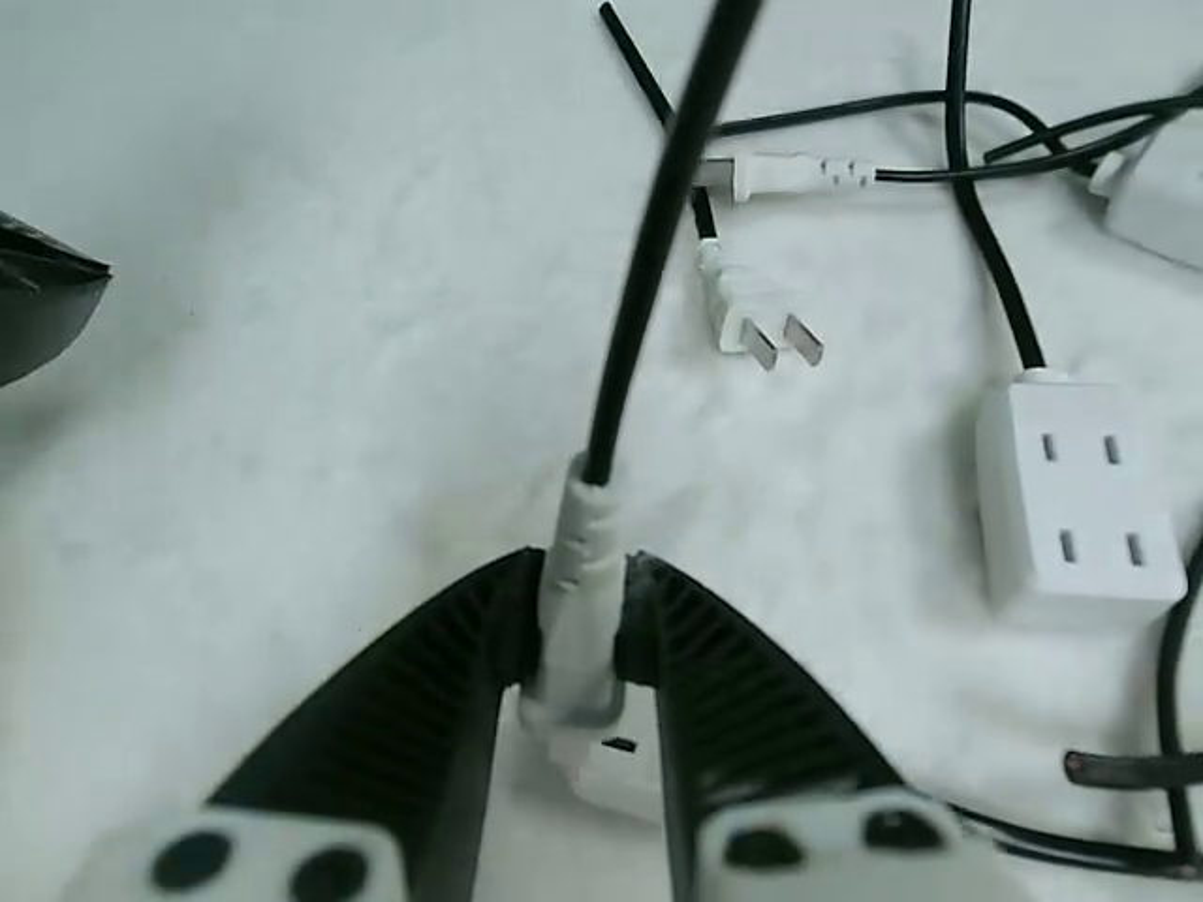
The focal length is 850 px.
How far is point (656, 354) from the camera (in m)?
0.23
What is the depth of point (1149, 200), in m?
0.21
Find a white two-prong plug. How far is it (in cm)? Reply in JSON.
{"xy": [749, 314], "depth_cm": 21.6}
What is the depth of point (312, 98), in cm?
32.5
